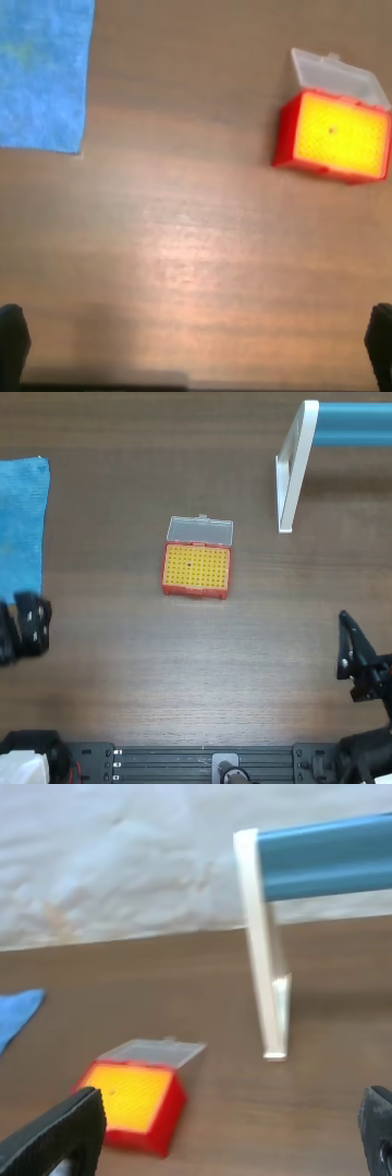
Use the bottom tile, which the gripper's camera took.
Up or down in image to aim the jaws at the tip box seen at (133, 1094) - Down.
the tip box seen at (133, 1094) forward separation from the gripper tips along the gripper's axis - 228 mm.
side offset from the gripper to the tip box seen at (133, 1094) - Left 119 mm.
